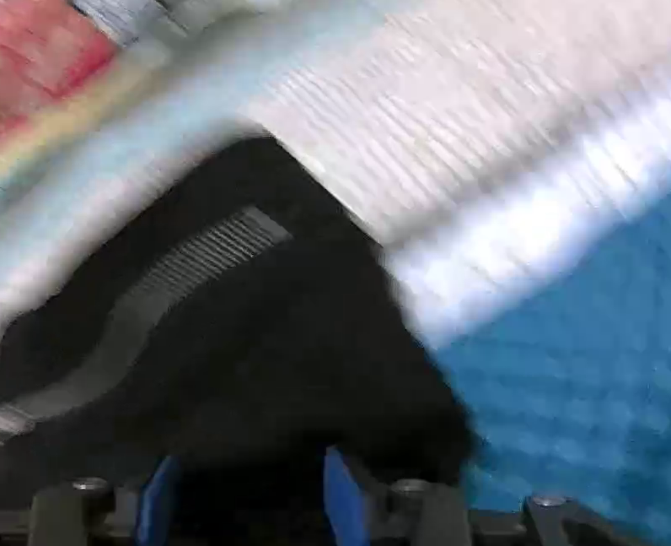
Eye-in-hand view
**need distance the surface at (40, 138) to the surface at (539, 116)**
Roughly 537mm

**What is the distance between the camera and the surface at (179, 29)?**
Roughly 697mm

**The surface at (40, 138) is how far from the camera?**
Roughly 613mm

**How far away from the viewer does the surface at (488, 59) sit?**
Roughly 334mm

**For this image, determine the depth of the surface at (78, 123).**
Roughly 614mm

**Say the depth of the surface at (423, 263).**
Roughly 234mm

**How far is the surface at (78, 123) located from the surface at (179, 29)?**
Roughly 179mm

